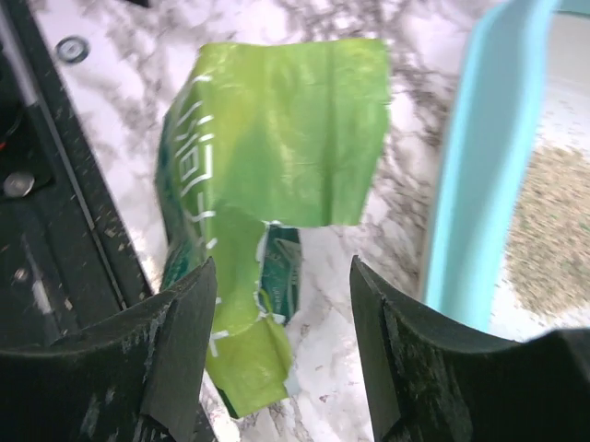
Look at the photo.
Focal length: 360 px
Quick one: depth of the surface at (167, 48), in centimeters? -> 46.2cm
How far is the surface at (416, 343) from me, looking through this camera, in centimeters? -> 7.2cm
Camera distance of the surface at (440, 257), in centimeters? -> 30.7cm
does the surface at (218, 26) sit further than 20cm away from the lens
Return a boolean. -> True
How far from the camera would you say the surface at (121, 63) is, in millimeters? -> 452mm
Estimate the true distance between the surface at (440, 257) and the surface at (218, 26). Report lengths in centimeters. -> 40.4cm
